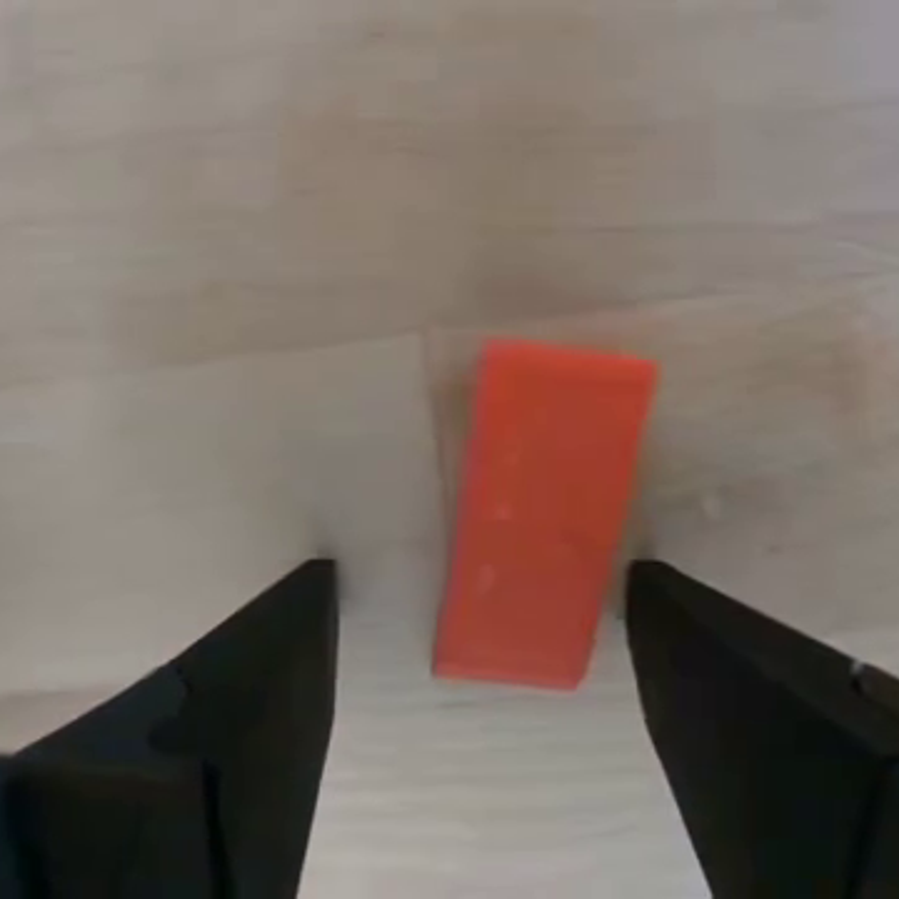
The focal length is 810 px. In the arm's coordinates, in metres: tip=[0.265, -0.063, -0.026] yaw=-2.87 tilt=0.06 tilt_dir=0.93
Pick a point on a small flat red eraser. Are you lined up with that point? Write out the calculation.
Small flat red eraser: pixel (543, 508)
Where the gripper would land: (477, 589)
Offset right in the picture ≈ 0.005 m
Offset up in the picture ≈ 0.019 m
Picture right, in the arm's axes = (cos(yaw), sin(yaw)) = (cos(-2.87), sin(-2.87)) = (-0.963, -0.268)
Picture up, in the arm's axes = (-sin(yaw), cos(yaw)) = (0.268, -0.963)
Move = offset right × picture right + offset up × picture up = 0.005 × (-0.963, -0.268) + 0.019 × (0.268, -0.963) = (0.000, -0.020) m
New position = tip + move = (0.265, -0.063) + (0.000, -0.020) = (0.265, -0.083) m
Distance to move = √(0.000² + (-0.020)²) = 0.02000 m
Lined up (within 0.02 m)? 0.02000 ≥ 0.02, so no
